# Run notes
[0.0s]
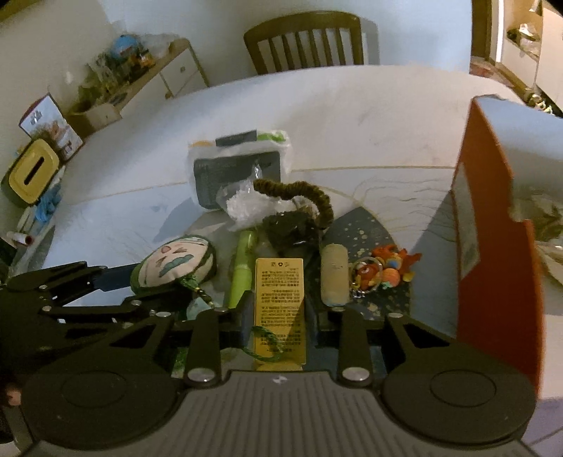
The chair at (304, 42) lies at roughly 32.7 inches from the camera.
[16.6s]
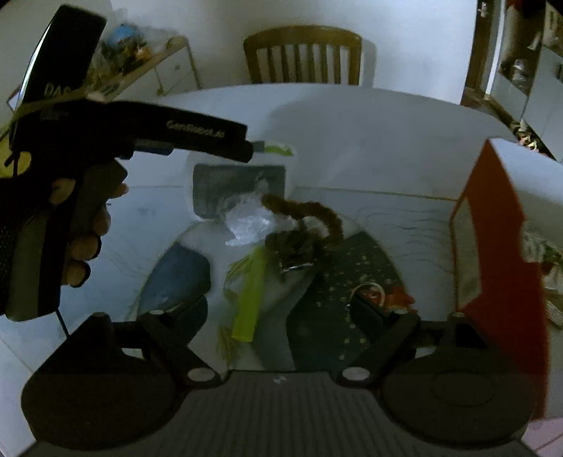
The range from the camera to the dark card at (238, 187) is 9.8 inches.
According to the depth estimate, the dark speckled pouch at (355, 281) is 8.5 inches from the camera.
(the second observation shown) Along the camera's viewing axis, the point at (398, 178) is 11.2 inches out.
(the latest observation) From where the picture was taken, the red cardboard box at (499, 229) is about 5.3 inches away.
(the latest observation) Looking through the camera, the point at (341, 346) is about 7.3 inches away.
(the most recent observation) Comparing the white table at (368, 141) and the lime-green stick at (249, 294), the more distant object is the white table.
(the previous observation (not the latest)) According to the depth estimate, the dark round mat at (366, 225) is 9.6 inches from the camera.
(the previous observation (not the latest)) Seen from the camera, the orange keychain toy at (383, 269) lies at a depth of 7.7 inches.
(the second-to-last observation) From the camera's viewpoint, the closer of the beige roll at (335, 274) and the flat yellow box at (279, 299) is the flat yellow box.
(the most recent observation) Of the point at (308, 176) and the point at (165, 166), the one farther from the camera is the point at (165, 166).
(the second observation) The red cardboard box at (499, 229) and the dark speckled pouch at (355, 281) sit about 5.0 inches from each other.
